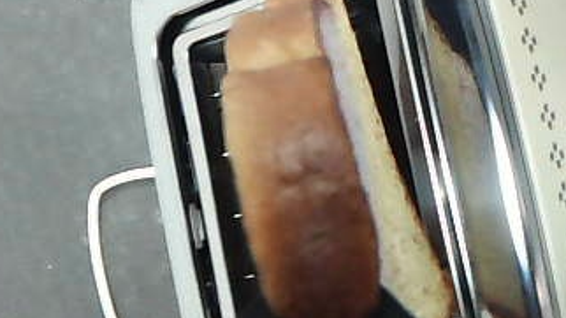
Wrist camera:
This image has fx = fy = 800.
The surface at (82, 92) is 0.0 centimetres above the table.
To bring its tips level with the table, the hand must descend 30.2 centimetres.
